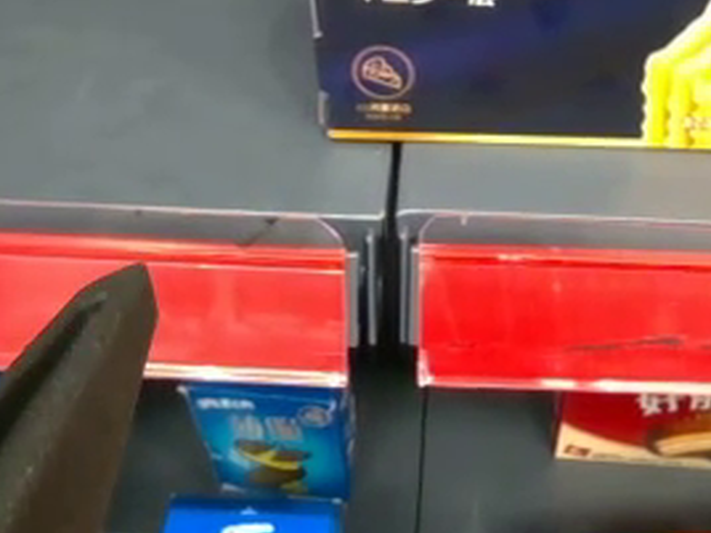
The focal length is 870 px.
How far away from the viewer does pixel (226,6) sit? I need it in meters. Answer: 0.307
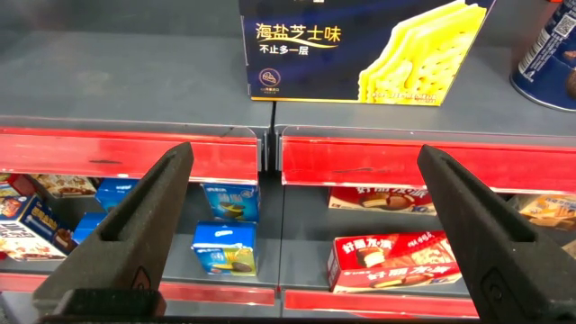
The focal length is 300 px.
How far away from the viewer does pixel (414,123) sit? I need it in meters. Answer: 0.233
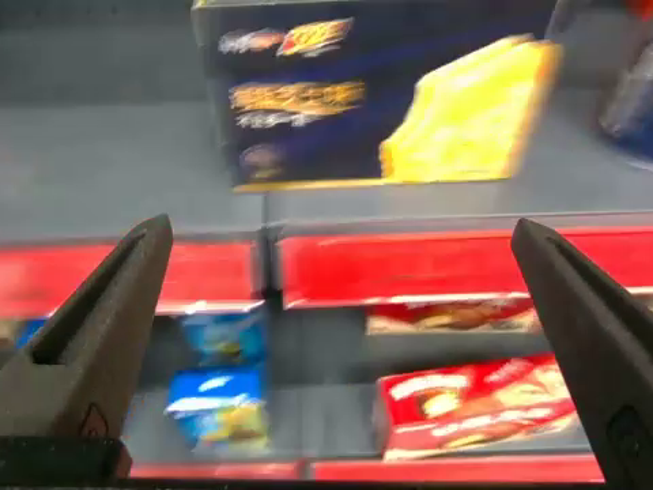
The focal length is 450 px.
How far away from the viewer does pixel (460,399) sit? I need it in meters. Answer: 0.485
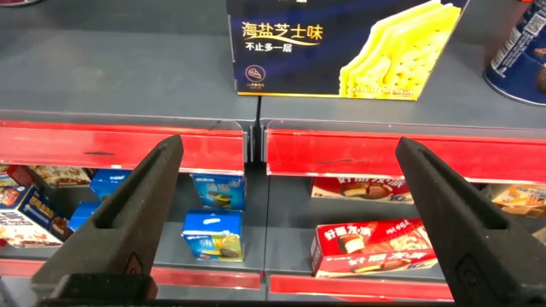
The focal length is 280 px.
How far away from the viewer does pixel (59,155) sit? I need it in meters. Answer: 0.242
